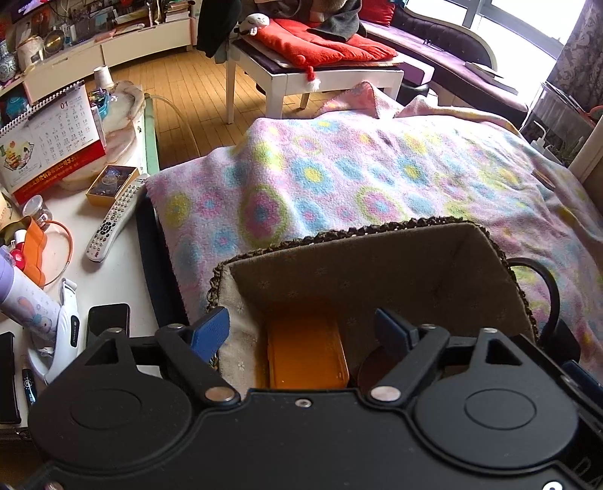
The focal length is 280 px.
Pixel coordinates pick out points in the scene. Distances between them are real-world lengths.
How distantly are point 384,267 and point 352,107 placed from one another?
61.4 cm

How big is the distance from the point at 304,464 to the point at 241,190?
0.35 m

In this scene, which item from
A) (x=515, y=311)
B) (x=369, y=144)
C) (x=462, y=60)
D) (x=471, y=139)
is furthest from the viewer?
(x=462, y=60)

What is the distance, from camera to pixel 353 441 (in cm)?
4.6

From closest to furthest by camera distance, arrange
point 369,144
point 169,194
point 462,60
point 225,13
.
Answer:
point 169,194
point 369,144
point 225,13
point 462,60

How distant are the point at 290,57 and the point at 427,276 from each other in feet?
1.97

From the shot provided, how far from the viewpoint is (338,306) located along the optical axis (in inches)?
10.14

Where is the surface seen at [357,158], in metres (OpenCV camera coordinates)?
(0.086, -0.142, 0.434)

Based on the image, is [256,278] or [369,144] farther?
[369,144]

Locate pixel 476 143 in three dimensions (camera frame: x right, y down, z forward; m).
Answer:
(0.413, -0.249, 0.551)

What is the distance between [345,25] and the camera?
0.73 metres

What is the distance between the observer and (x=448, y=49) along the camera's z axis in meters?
1.21

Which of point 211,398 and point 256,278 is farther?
point 256,278

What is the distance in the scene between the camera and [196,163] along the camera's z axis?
417 mm

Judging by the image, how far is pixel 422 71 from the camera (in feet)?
2.88

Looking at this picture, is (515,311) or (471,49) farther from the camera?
(471,49)

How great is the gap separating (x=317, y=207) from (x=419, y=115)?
1.616 feet

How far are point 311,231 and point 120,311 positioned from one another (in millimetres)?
290

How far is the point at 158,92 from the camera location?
4.191ft

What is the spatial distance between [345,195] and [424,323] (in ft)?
0.66

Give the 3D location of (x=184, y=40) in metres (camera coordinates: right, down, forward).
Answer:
(-0.923, -1.585, 1.587)

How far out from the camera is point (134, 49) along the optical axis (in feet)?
4.69

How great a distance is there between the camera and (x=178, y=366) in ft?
0.22
